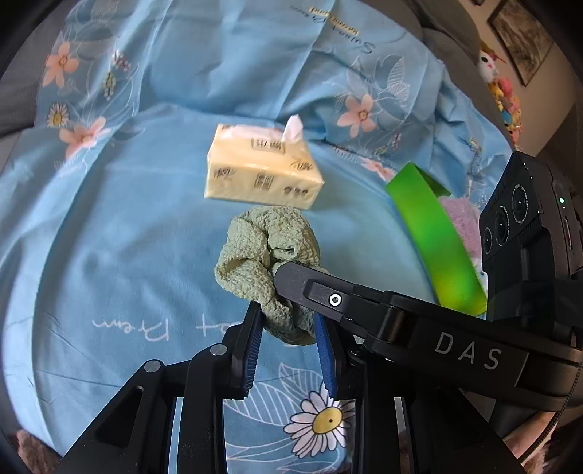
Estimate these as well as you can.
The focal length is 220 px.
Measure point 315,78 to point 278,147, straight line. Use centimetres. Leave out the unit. 20.6
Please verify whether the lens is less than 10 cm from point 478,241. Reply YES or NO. NO.
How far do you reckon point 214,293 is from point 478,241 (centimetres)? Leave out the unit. 36.0
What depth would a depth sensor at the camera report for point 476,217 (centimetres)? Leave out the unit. 29.2
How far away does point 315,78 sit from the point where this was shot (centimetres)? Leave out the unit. 29.9
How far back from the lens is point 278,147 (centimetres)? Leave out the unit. 22.1
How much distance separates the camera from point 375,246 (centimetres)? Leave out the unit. 27.8
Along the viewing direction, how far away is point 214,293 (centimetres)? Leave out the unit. 17.3
